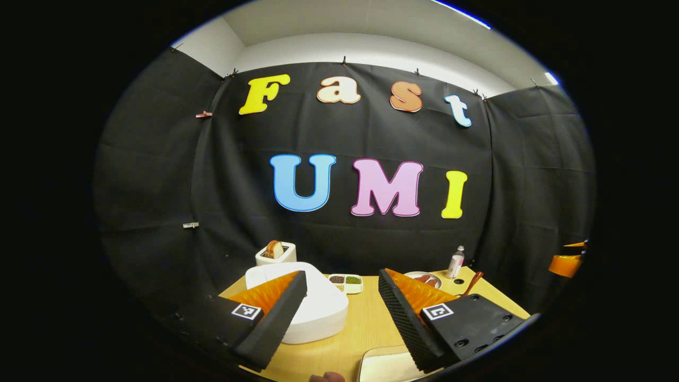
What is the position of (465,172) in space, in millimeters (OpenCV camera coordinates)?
(738, -141, 792)

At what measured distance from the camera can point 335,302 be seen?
1.052 feet

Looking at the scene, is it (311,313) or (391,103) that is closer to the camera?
(311,313)

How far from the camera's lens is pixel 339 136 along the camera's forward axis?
32.12 inches

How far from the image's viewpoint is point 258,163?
2.682 feet

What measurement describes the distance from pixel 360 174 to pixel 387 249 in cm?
46.4

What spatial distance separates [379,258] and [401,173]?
20.15 inches

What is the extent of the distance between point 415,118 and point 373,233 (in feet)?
2.461

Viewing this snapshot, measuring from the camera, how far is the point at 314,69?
0.798m

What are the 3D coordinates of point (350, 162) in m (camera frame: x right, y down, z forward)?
(0.054, -0.174, 0.818)

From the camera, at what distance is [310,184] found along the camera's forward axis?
2.709ft

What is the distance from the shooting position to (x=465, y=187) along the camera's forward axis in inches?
31.28

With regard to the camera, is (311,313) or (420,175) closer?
(311,313)

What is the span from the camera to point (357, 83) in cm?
80.4

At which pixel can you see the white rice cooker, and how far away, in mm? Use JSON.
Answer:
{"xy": [318, 310], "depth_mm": 286}

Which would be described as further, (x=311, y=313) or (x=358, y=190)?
(x=358, y=190)

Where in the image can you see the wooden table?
(366, 329)

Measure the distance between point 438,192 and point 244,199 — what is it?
1.049m

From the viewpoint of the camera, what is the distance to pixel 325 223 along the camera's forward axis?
828 mm
